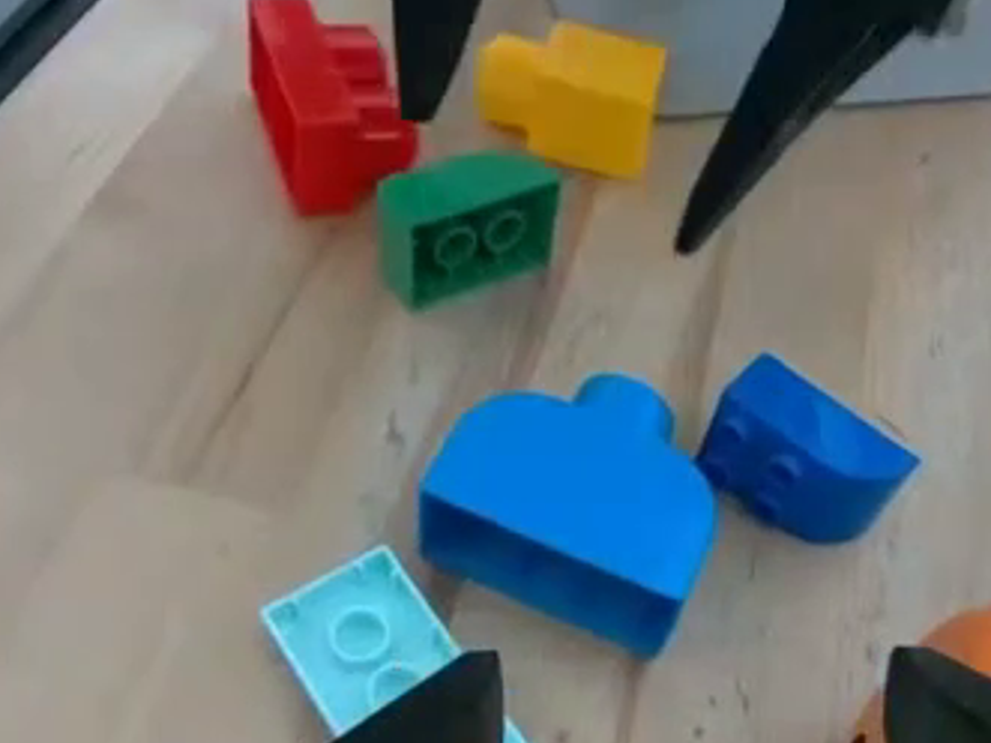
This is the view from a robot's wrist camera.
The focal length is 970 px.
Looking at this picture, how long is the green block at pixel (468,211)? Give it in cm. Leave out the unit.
5.2
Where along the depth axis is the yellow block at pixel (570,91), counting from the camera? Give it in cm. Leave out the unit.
30.0
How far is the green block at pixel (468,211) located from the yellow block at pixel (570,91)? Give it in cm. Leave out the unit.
7.0
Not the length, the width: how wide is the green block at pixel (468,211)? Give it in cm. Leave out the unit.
3.6
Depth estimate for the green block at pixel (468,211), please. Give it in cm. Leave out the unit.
26.0
